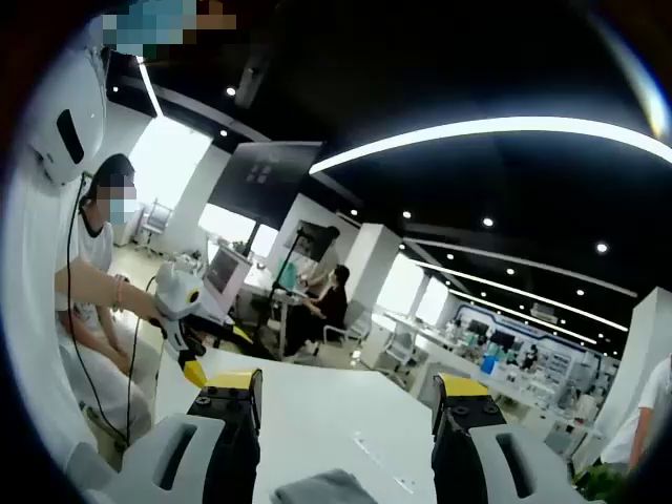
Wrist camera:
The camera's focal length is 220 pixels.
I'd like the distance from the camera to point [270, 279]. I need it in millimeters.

approximately 2785 millimeters

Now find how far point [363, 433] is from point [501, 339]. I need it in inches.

approximately 211.7 inches

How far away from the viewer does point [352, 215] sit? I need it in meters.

approximately 5.175 meters

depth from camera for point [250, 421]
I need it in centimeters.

approximately 6.5 centimeters

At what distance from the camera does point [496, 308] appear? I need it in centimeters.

approximately 487.4 centimeters

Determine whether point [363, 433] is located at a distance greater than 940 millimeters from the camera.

no

